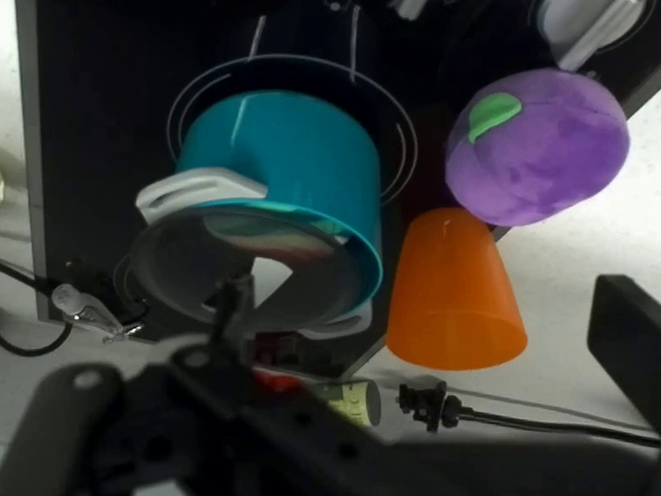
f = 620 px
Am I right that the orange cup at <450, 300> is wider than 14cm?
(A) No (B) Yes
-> A
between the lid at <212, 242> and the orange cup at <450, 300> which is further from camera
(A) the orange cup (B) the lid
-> A
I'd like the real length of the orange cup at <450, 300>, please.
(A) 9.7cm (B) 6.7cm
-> A
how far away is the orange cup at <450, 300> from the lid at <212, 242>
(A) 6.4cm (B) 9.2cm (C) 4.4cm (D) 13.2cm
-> D
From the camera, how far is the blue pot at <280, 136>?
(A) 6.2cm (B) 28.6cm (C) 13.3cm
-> B
